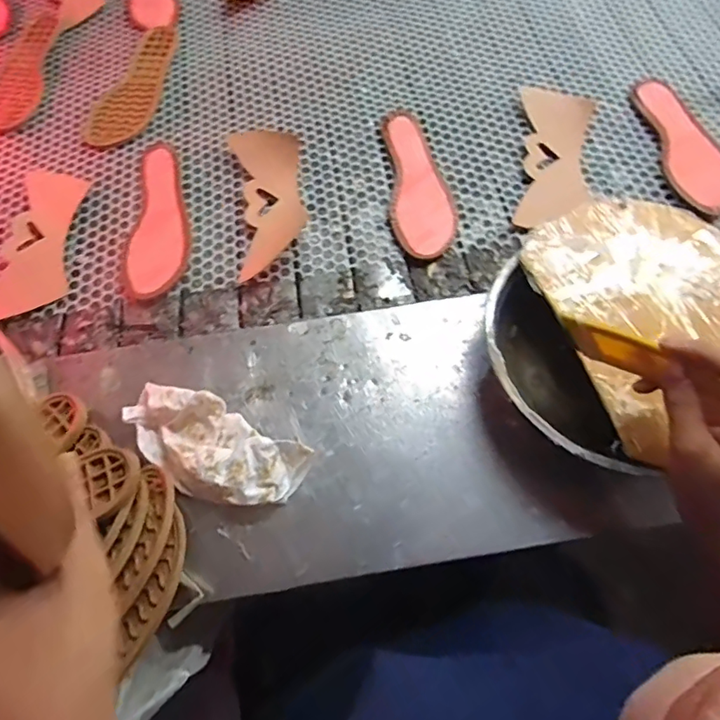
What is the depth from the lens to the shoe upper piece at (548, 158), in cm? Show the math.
Opposite edges: (538, 87), (530, 229)
Real size across the view ≈ 18.0 cm
Apparent size = √((538 − 530)² + (229 − 87)²) = 142 px
Focal length ≈ 500 px
Depth = focal length × real size ÷ apparent size = 500 × 18.0 ÷ 142 = 63.4 cm
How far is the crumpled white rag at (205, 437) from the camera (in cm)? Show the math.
Opposite edges: (124, 407), (287, 499)
Real size across the view ≈ 16.6 cm
Apparent size = √((287 − 124)² + (499 − 407)²) = 187 px
Depth = focal length × real size ÷ apparent size = 500 × 16.6 ÷ 187 = 44.4 cm
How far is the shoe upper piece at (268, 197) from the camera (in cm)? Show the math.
Opposite edges: (254, 130), (265, 270)
Real size across the view ≈ 17.3 cm
Apparent size = √((265 − 254)² + (270 − 130)²) = 140 px
Depth = focal length × real size ÷ apparent size = 500 × 17.3 ÷ 140 = 61.8 cm
